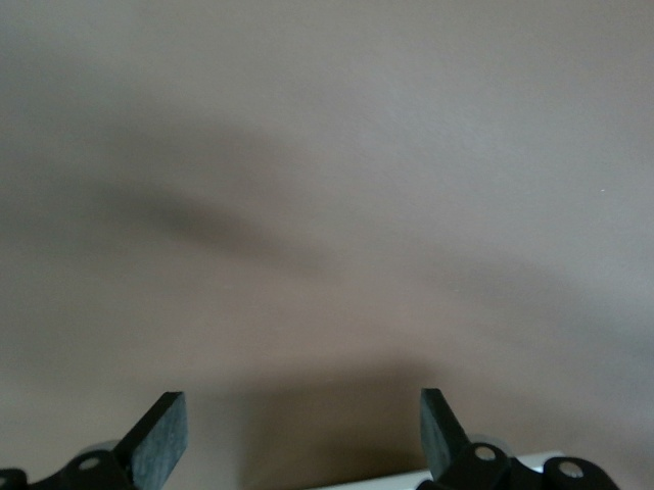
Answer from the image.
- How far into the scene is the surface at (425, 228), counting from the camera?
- approximately 14.3 in
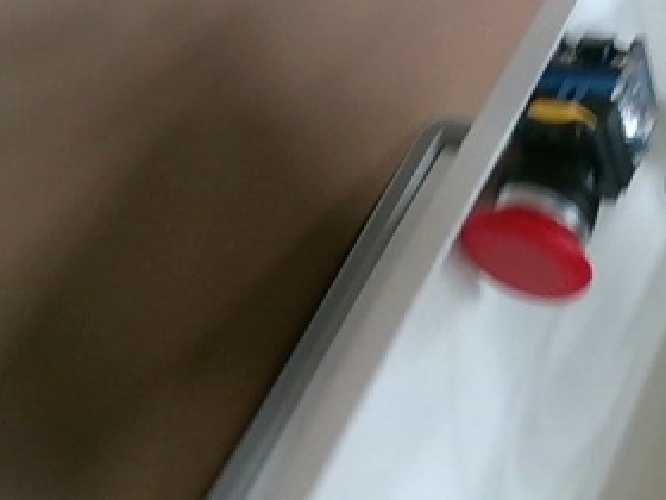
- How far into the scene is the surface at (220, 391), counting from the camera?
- approximately 16.6 in
